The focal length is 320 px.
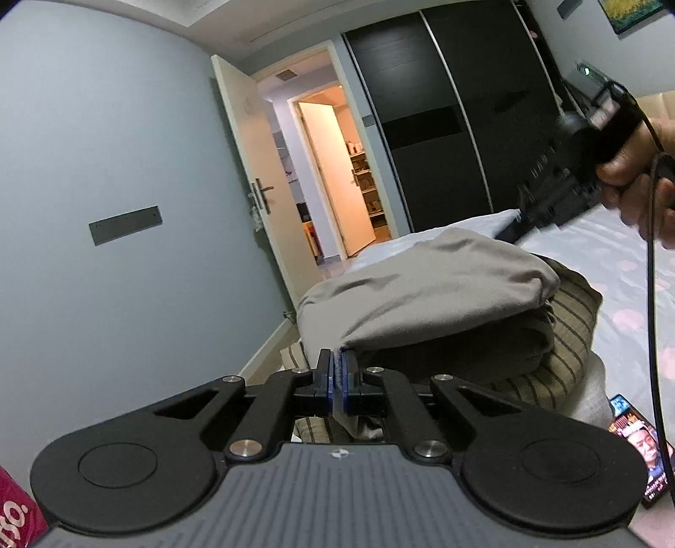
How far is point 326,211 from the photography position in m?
3.750

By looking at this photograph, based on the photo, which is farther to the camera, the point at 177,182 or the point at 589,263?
the point at 177,182

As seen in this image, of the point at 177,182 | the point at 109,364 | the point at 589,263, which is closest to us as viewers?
the point at 589,263

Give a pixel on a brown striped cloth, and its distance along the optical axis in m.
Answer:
(570, 320), 0.159 m

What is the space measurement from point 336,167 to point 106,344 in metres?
3.563

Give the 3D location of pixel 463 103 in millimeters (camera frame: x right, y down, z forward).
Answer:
(976, -1422, 2080)

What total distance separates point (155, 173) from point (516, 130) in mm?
2533

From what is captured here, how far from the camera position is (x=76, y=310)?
0.807 meters

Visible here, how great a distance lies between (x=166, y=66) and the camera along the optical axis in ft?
4.395

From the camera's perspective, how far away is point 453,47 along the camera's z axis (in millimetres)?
1915

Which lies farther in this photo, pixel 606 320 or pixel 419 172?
pixel 419 172

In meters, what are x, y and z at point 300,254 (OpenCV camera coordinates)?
(-0.325, -0.209, 2.448)

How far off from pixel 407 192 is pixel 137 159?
6.476 feet

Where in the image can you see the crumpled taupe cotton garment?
(427, 291)

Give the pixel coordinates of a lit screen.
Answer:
[636,443]

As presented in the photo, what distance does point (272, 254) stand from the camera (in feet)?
7.247

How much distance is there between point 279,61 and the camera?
2.240m

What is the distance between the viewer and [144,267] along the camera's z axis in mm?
1155

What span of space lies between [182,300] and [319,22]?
8.239 feet

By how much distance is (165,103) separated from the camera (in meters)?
1.340
